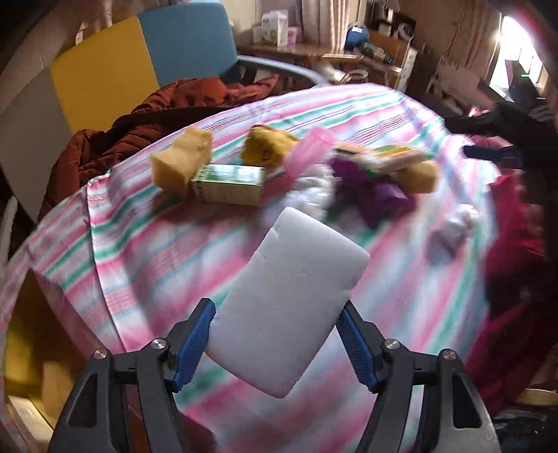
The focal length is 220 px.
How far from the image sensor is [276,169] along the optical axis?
10.71 inches

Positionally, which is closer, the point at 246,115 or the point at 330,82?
the point at 246,115

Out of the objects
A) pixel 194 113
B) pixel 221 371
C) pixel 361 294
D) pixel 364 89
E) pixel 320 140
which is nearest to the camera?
pixel 221 371

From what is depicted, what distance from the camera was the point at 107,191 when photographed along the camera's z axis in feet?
0.857

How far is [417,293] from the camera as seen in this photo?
0.606ft

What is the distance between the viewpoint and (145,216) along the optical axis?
0.228 meters

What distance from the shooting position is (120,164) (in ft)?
0.959

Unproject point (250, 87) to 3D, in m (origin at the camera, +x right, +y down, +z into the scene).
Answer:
(-0.065, -0.421, 0.467)

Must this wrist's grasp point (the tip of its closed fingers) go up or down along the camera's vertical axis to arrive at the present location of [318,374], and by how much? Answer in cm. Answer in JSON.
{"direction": "down", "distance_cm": 7.2}

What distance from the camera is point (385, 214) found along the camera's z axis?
0.238 meters

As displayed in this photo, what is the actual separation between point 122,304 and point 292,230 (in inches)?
7.43

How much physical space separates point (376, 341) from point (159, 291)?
0.191 meters

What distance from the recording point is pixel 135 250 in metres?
0.209

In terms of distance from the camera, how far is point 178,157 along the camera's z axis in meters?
0.215

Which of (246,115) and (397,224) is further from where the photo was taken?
(246,115)

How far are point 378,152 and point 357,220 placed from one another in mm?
98

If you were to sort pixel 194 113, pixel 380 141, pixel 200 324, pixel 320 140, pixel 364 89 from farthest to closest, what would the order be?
1. pixel 364 89
2. pixel 194 113
3. pixel 380 141
4. pixel 320 140
5. pixel 200 324

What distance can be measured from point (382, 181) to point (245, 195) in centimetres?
16.3

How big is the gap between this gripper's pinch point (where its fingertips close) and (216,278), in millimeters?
82

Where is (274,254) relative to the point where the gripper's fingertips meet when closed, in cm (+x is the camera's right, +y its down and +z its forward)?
(0.0, -2.9, -1.7)

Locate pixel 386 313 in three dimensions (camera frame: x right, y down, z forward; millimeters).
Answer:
(106, 66, 176)

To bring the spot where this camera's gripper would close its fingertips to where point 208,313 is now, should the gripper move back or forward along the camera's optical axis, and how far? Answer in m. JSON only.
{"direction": "back", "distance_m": 0.027}

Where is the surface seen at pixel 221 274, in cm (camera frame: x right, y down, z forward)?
(-4.9, 2.9, 19.5)

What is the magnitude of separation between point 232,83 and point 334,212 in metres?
0.900

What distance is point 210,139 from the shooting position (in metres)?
0.242

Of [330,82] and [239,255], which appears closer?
[239,255]

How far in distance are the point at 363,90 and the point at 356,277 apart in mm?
648
